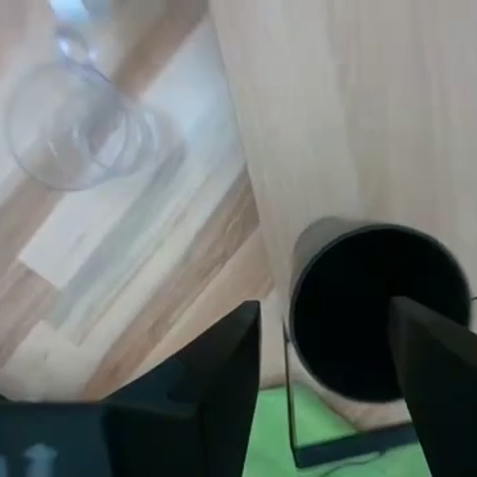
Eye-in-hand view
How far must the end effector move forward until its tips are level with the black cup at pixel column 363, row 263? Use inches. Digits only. 3
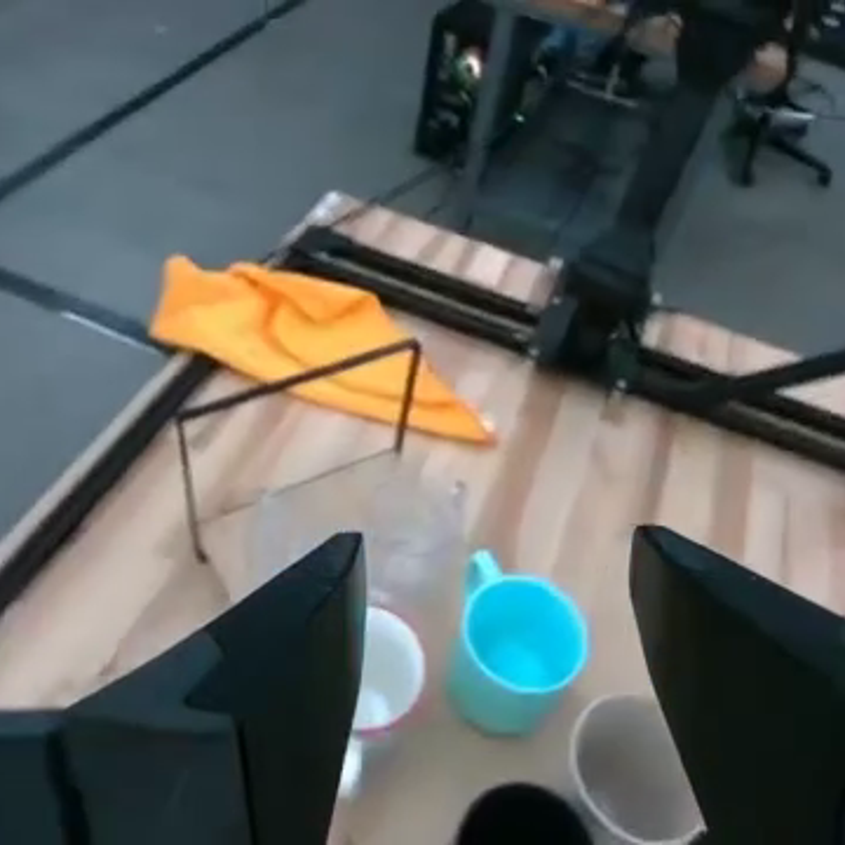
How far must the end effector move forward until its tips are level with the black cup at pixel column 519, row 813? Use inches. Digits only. 9
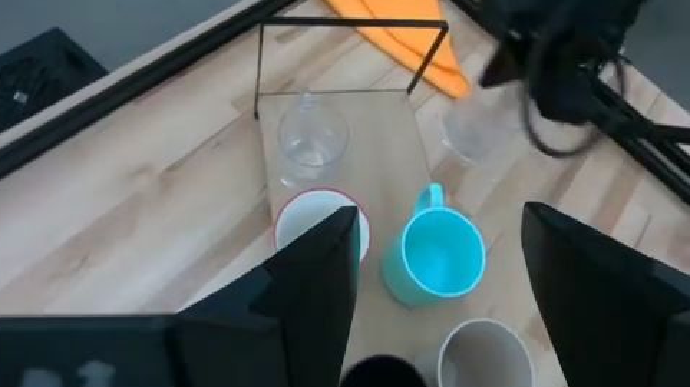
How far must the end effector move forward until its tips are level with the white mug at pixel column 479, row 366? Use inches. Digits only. 9
